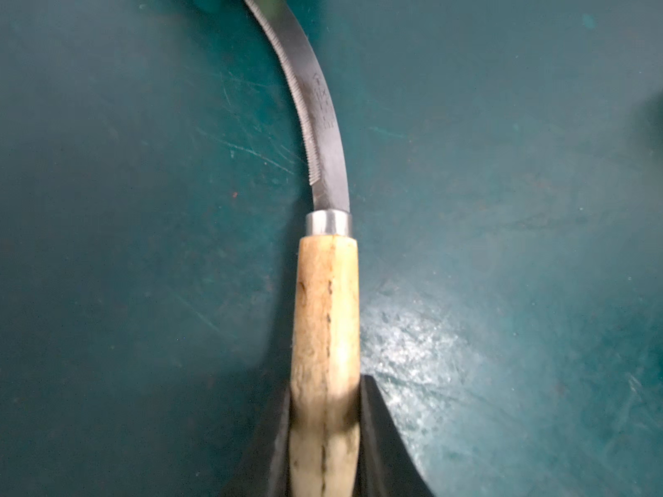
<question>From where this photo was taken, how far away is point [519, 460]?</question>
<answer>11.1 centimeters</answer>
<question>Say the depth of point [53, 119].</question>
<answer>9.0 centimeters</answer>
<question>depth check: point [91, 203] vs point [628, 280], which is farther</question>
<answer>point [628, 280]</answer>
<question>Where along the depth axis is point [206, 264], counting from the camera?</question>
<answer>9.5 centimeters</answer>
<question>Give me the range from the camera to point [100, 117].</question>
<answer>9.4 centimeters</answer>
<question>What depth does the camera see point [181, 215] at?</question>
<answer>9.6 centimeters</answer>
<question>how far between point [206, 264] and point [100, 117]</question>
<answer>6.1 centimeters</answer>
